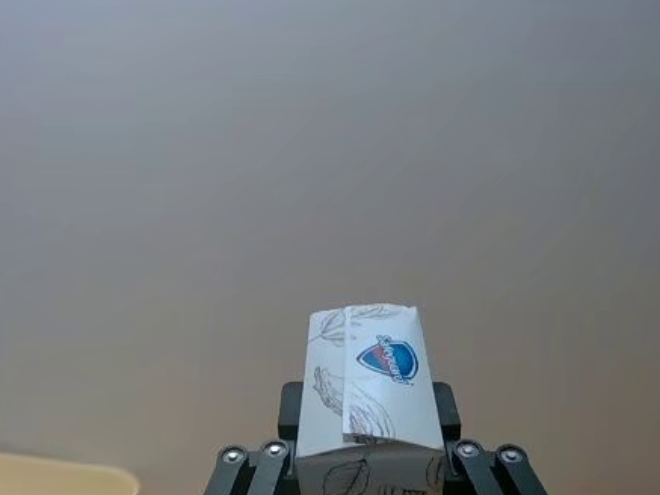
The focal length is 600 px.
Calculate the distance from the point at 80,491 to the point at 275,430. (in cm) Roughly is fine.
20 centimetres
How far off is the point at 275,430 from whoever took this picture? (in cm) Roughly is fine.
45 centimetres
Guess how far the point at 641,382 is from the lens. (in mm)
370 millimetres
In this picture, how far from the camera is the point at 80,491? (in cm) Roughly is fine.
51 centimetres
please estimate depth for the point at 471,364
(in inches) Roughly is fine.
16 inches
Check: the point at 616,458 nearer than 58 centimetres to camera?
yes
